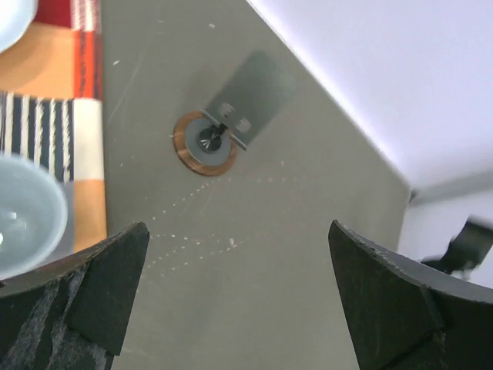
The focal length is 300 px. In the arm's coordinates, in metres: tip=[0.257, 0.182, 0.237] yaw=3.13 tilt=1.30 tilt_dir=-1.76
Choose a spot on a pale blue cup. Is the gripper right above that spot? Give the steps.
Pale blue cup: at (33, 202)
Spot straight below the gripper: (124, 269)
Error right in the picture ≈ -0.093 m
Error up in the picture ≈ 0.043 m
Picture right, in the arm's axes = (cos(yaw), sin(yaw)) = (cos(3.13), sin(3.13)) = (-1.000, 0.012)
Picture up, in the arm's axes = (-sin(yaw), cos(yaw)) = (-0.012, -1.000)
Move = error right × picture right + error up × picture up = -0.093 × (-1.000, 0.012) + 0.043 × (-0.012, -1.000) = (0.092, -0.044) m
Target = tip + move = (0.257, 0.182) + (0.092, -0.044) = (0.349, 0.138) m
Distance to move = √(0.092² + (-0.044)²) = 0.102 m
Lined up (within 0.02 m)? 0.102 ≥ 0.02, so no
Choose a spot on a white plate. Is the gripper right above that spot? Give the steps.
White plate: at (18, 13)
Spot straight below the gripper: (124, 269)
Error right in the picture ≈ -0.146 m
Error up in the picture ≈ 0.231 m
Picture right, in the arm's axes = (cos(yaw), sin(yaw)) = (cos(3.13), sin(3.13)) = (-1.000, 0.012)
Picture up, in the arm's axes = (-sin(yaw), cos(yaw)) = (-0.012, -1.000)
Move = error right × picture right + error up × picture up = -0.146 × (-1.000, 0.012) + 0.231 × (-0.012, -1.000) = (0.143, -0.233) m
Target = tip + move = (0.257, 0.182) + (0.143, -0.233) = (0.400, -0.051) m
Distance to move = √(0.143² + (-0.233)²) = 0.273 m
Lined up (within 0.02 m)? 0.273 ≥ 0.02, so no
